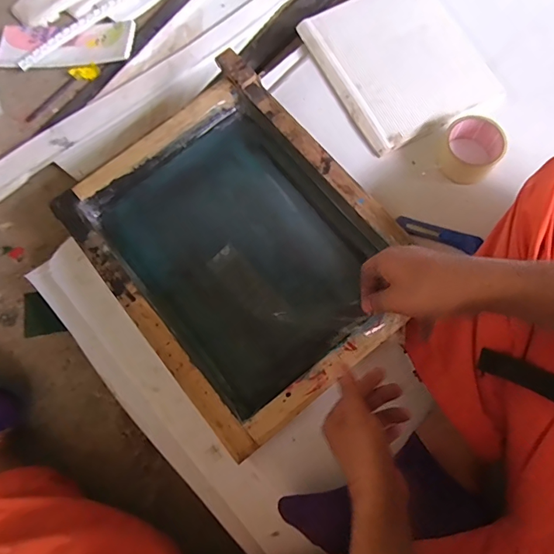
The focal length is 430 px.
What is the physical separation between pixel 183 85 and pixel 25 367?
558 mm

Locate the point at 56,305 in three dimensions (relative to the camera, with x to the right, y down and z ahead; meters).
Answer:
(-0.339, 0.045, 0.657)

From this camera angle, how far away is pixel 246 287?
62.1 cm

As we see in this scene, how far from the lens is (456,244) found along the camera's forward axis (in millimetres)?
616

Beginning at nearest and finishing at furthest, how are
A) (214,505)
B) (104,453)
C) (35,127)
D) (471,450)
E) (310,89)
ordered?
(471,450), (214,505), (104,453), (310,89), (35,127)

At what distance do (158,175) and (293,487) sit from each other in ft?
1.62

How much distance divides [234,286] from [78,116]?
44.5cm

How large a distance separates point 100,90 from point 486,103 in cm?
67.4

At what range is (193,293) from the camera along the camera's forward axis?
626 mm

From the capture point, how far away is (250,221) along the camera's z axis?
64.9cm

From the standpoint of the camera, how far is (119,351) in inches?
24.22

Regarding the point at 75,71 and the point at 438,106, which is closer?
the point at 438,106

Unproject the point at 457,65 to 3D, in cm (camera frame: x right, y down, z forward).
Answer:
(28.1, -33.0, 66.3)

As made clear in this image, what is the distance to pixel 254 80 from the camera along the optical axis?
66.3 cm

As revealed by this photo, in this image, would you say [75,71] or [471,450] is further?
[75,71]

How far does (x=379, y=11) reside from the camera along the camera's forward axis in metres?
0.71

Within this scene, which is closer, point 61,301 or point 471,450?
point 471,450

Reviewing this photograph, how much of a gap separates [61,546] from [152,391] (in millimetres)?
201

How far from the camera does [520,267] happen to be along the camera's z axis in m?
0.34

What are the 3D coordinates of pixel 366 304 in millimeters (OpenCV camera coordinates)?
(96, 29, 457)

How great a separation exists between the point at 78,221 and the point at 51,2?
0.53 m

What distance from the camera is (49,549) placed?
49.6 centimetres

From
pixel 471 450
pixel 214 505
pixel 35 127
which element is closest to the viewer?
pixel 471 450
